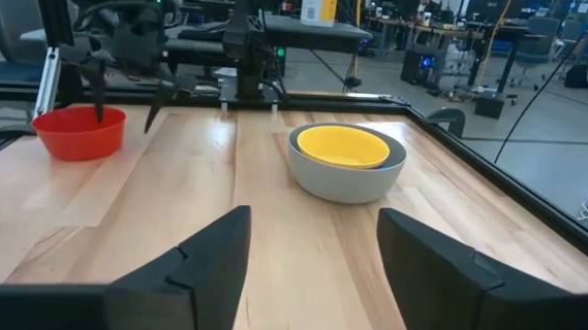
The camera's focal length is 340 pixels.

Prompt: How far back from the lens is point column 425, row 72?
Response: 402.4 cm

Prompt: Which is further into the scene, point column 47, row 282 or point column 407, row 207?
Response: Point column 407, row 207

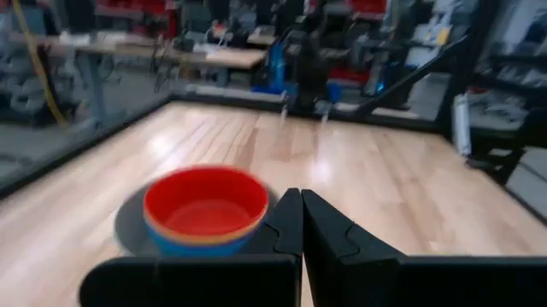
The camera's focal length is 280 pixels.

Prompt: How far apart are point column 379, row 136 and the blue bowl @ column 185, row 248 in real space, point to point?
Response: 58.0 cm

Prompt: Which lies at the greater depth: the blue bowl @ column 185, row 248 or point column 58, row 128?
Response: Point column 58, row 128

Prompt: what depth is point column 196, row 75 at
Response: 320.8 cm

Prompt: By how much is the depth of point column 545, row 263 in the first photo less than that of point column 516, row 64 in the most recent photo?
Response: 29.1 cm

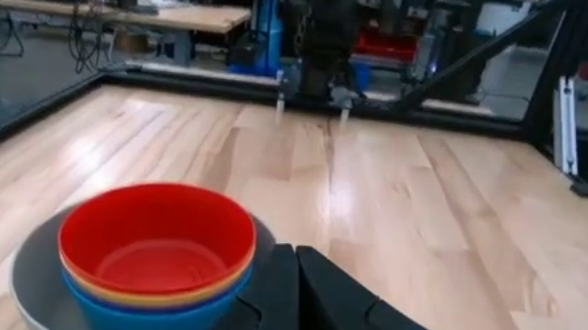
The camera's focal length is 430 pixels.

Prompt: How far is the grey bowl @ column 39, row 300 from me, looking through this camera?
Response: 24.2 cm

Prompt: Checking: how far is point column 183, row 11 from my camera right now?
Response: 249.1 cm

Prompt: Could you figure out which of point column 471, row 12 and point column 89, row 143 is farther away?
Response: Point column 471, row 12

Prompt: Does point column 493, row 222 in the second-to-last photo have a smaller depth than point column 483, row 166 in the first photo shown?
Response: Yes

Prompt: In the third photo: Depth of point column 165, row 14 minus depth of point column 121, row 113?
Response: 168.5 cm

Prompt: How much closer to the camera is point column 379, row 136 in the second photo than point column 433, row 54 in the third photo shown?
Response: 340.6 cm

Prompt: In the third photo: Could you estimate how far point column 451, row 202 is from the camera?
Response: 51.6 cm

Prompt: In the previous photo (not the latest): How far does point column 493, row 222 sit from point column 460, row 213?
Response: 4.5 cm

